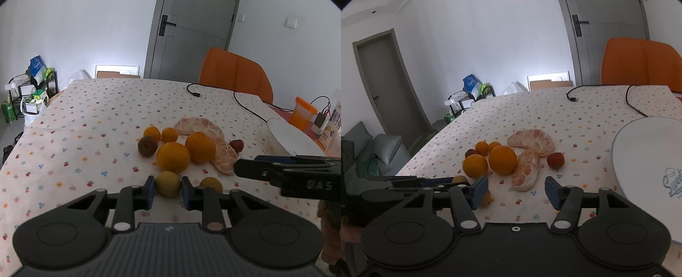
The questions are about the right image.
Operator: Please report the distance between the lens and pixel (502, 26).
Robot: 141.2 cm
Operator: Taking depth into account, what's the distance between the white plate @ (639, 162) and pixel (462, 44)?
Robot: 215.0 cm
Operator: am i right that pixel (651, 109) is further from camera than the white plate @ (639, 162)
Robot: yes
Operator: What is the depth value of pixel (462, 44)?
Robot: 167.9 cm
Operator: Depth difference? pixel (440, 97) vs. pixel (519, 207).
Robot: 214.0 cm
